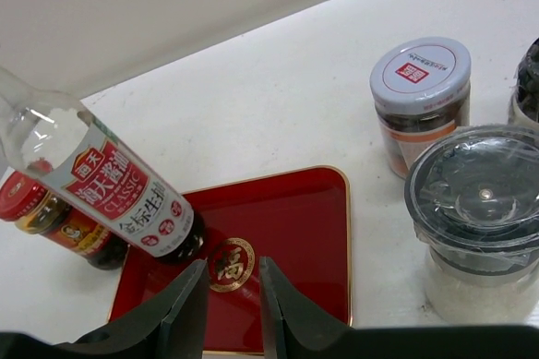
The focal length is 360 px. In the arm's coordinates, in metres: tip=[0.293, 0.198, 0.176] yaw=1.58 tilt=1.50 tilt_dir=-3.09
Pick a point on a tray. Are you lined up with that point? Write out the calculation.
Tray: pixel (308, 225)
Going straight down, the gripper lands at: (340, 356)
Gap right in the picture ≈ -0.010 m
Gap up in the picture ≈ 0.115 m
Picture right, in the arm's axes = (cos(yaw), sin(yaw)) = (cos(1.58), sin(1.58)) = (-0.009, 1.000)
Picture up, in the arm's axes = (-sin(yaw), cos(yaw)) = (-1.000, -0.009)
Move = gap right · picture right + gap up · picture up = -0.010 · (-0.009, 1.000) + 0.115 · (-1.000, -0.009) = (-0.115, -0.011) m
New position = tip + move = (0.293, 0.198) + (-0.115, -0.011) = (0.178, 0.187) m
Distance to move = √((-0.115)² + (-0.011)²) = 0.116 m
Lined up (within 0.02 m)? 0.116 ≥ 0.02, so no
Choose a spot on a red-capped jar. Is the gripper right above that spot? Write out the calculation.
Red-capped jar: pixel (40, 211)
Going straight down, the gripper lands at: (340, 356)
Gap right in the picture ≈ -0.222 m
Gap up in the picture ≈ 0.127 m
Picture right, in the arm's axes = (cos(yaw), sin(yaw)) = (cos(1.58), sin(1.58)) = (-0.009, 1.000)
Picture up, in the arm's axes = (-sin(yaw), cos(yaw)) = (-1.000, -0.009)
Move = gap right · picture right + gap up · picture up = -0.222 · (-0.009, 1.000) + 0.127 · (-1.000, -0.009) = (-0.125, -0.223) m
New position = tip + move = (0.293, 0.198) + (-0.125, -0.223) = (0.168, -0.025) m
Distance to move = √((-0.125)² + (-0.223)²) = 0.256 m
Lined up (within 0.02 m)? 0.256 ≥ 0.02, so no
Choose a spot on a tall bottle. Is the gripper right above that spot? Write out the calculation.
Tall bottle: pixel (105, 184)
Going straight down, the gripper lands at: (340, 356)
Gap right in the picture ≈ -0.127 m
Gap up in the picture ≈ 0.113 m
Picture right, in the arm's axes = (cos(yaw), sin(yaw)) = (cos(1.58), sin(1.58)) = (-0.009, 1.000)
Picture up, in the arm's axes = (-sin(yaw), cos(yaw)) = (-1.000, -0.009)
Move = gap right · picture right + gap up · picture up = -0.127 · (-0.009, 1.000) + 0.113 · (-1.000, -0.009) = (-0.112, -0.128) m
New position = tip + move = (0.293, 0.198) + (-0.112, -0.128) = (0.181, 0.070) m
Distance to move = √((-0.112)² + (-0.128)²) = 0.170 m
Lined up (within 0.02 m)? 0.170 ≥ 0.02, so no
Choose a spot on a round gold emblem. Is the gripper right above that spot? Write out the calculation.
Round gold emblem: pixel (228, 262)
Going straight down, the gripper lands at: (340, 356)
Gap right in the picture ≈ -0.092 m
Gap up in the picture ≈ 0.098 m
Picture right, in the arm's axes = (cos(yaw), sin(yaw)) = (cos(1.58), sin(1.58)) = (-0.009, 1.000)
Picture up, in the arm's axes = (-sin(yaw), cos(yaw)) = (-1.000, -0.009)
Move = gap right · picture right + gap up · picture up = -0.092 · (-0.009, 1.000) + 0.098 · (-1.000, -0.009) = (-0.097, -0.093) m
New position = tip + move = (0.293, 0.198) + (-0.097, -0.093) = (0.196, 0.105) m
Distance to move = √((-0.097)² + (-0.093)²) = 0.134 m
Lined up (within 0.02 m)? 0.134 ≥ 0.02, so no
